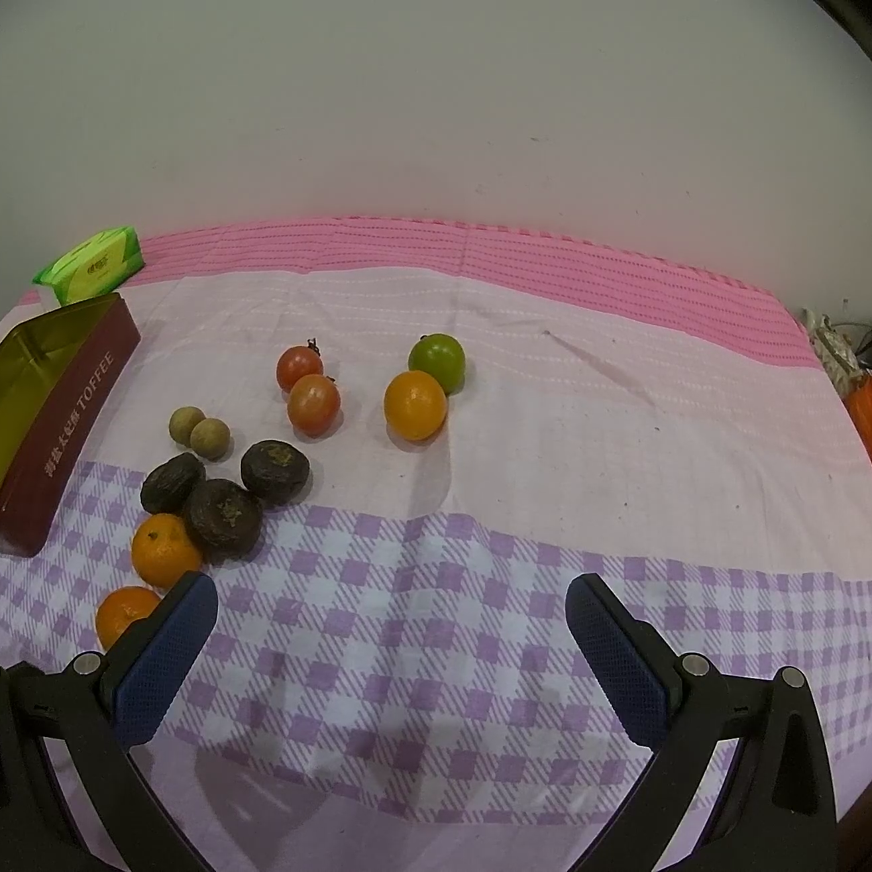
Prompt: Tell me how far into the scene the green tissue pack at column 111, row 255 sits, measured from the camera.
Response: Looks like 38.2 centimetres.

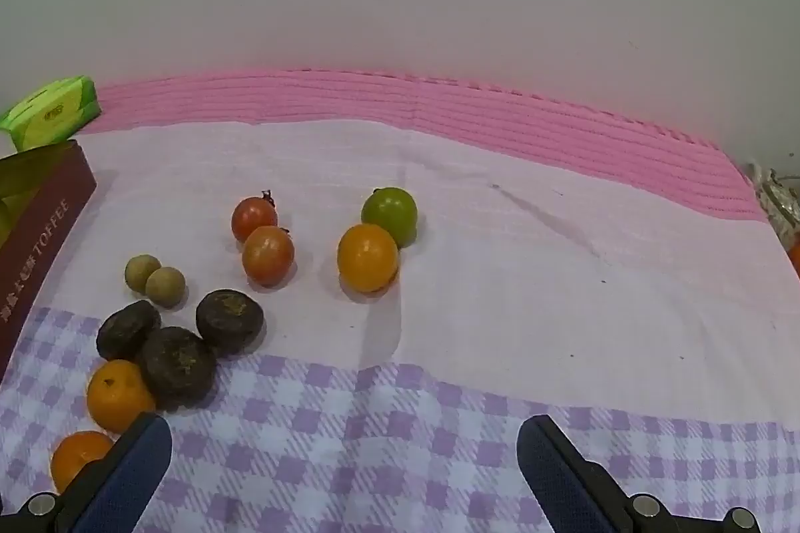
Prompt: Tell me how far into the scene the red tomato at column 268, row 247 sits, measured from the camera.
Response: Looks like 23.2 centimetres.

